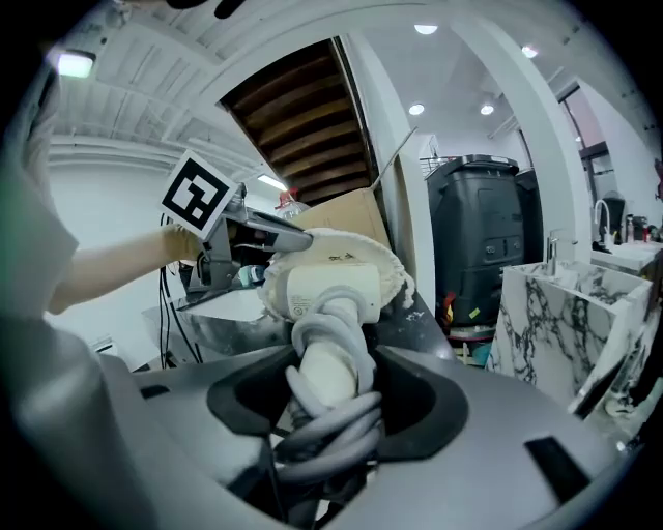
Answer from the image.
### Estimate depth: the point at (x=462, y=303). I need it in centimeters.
~72.3 cm

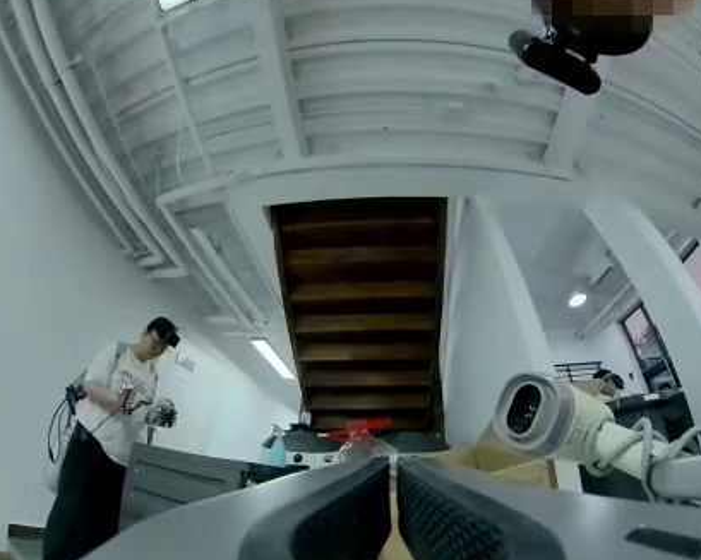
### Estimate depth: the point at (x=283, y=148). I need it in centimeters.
~156.4 cm

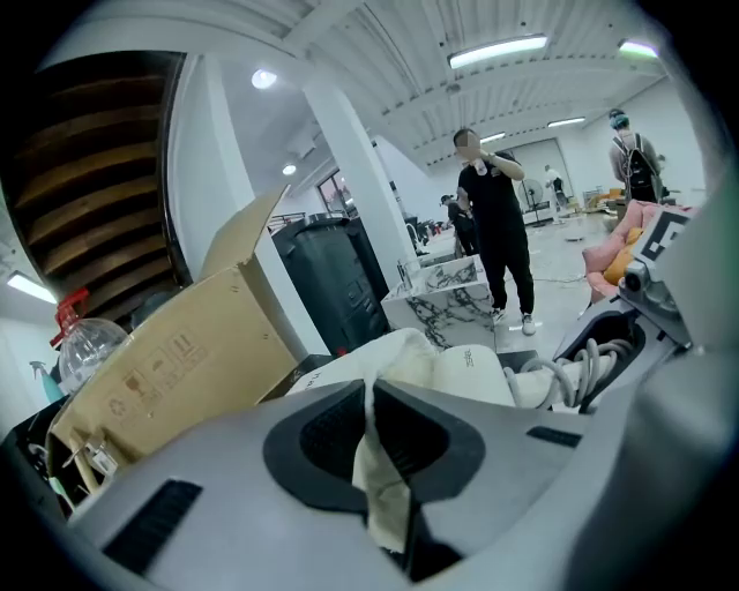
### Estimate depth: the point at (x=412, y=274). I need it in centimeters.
~102.0 cm

